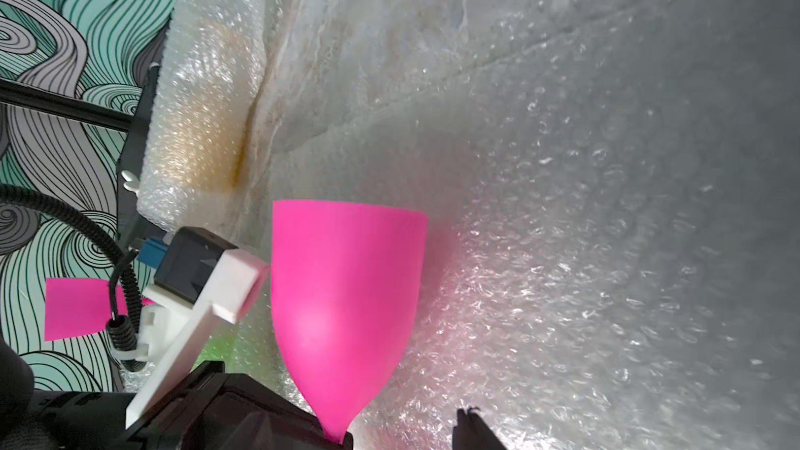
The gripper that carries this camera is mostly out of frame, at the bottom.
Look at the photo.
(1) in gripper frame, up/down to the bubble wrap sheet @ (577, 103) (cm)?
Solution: up by 7.3 cm
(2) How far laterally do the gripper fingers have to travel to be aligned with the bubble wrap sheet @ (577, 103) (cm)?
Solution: right by 10.5 cm
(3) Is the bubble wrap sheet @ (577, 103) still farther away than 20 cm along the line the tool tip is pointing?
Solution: no
